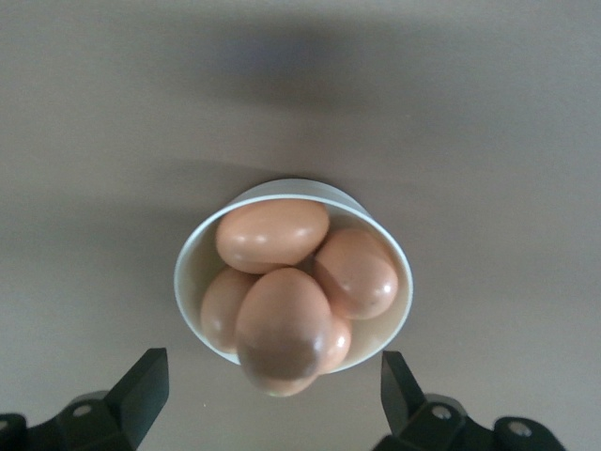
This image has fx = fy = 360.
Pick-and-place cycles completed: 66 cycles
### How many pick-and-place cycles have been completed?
66 cycles

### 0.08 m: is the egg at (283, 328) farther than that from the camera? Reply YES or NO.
YES.

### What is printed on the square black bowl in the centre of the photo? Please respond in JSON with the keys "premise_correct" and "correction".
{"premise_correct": false, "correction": "The bowl is round and whitish, not square and black, and no print is visible on it."}

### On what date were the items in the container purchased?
The photo cannot show that.

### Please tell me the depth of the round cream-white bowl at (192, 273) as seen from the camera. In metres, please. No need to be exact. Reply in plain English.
I'd say 0.19 m.

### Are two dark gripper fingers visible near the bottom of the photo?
Yes, two are visible.

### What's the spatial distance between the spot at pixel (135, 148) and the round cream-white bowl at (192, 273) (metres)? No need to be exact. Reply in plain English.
Somewhere around 0.07 m.

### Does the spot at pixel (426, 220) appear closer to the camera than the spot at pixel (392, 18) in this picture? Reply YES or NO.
NO.

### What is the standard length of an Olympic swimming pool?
50 metres

